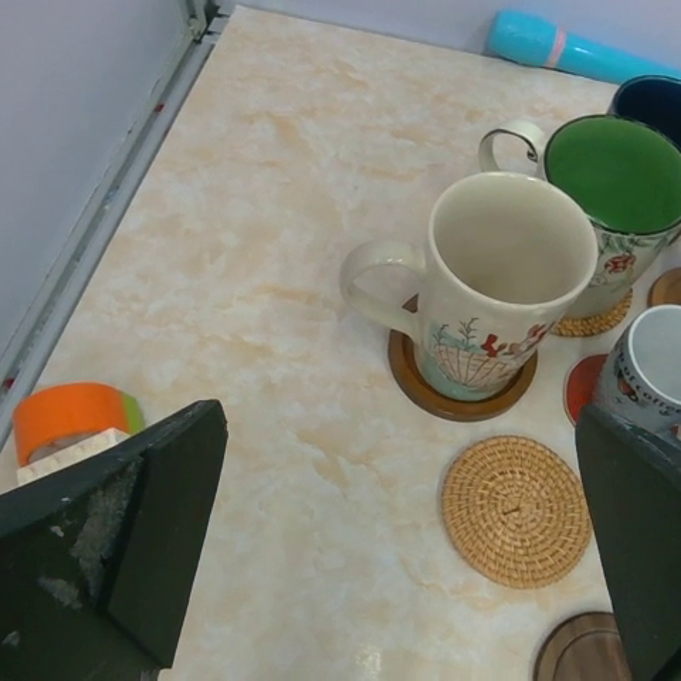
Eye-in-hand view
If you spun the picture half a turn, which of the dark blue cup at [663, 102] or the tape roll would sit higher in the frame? The tape roll
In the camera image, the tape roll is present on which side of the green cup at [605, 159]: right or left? Left
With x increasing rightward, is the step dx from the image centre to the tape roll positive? No
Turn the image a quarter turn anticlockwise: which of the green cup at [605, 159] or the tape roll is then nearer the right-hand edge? The tape roll
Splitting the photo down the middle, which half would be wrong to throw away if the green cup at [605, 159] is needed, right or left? Right
